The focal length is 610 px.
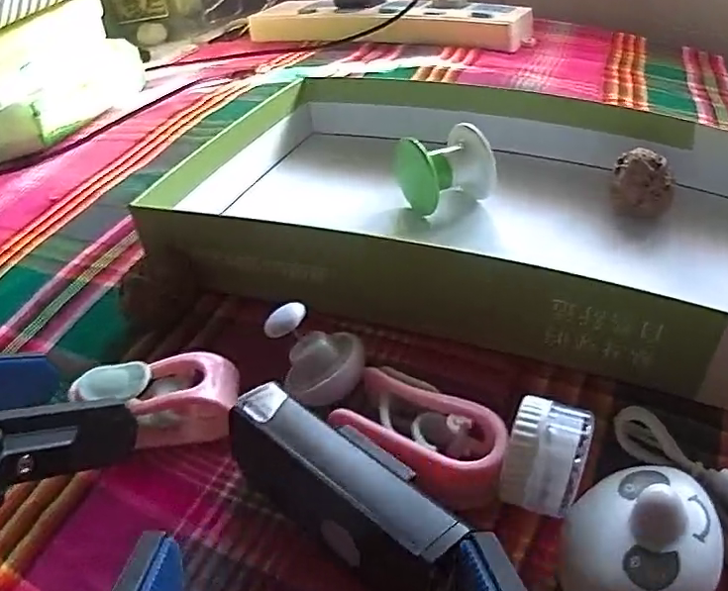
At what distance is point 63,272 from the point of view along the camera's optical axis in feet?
0.840

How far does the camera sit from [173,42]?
62.1 cm

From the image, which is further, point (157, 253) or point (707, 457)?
point (157, 253)

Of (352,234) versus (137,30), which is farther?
(137,30)

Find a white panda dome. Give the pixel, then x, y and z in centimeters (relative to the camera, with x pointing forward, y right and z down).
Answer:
(644, 543), at (11.4, 6.2, 5.1)

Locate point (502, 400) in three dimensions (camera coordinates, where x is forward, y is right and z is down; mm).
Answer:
(174, 41, 30)

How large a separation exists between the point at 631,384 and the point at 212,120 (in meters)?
0.305

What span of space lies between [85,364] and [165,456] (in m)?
0.062

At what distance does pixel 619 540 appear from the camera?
11.7 centimetres

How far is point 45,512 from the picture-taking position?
0.153 metres

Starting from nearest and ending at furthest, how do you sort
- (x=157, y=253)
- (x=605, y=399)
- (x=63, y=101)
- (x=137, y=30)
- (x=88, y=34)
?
(x=605, y=399)
(x=157, y=253)
(x=63, y=101)
(x=88, y=34)
(x=137, y=30)

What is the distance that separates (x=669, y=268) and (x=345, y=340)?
133 mm

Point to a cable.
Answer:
(724, 490)

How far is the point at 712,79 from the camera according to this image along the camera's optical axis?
41.5cm

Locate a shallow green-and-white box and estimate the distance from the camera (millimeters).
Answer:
(515, 302), 172 millimeters

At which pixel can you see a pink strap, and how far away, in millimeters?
(437, 437), 150 millimeters

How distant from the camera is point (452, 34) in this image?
1.525ft

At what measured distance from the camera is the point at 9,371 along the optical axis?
171mm

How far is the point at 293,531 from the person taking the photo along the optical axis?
14.5 centimetres

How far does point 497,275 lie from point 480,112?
149 millimetres

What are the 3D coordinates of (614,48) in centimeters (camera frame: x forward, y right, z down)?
(46.9, 21.7, -22.0)

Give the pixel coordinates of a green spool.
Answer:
(432, 173)

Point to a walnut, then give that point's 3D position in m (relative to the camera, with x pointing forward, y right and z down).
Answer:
[641,182], at (0.232, 0.114, -0.050)
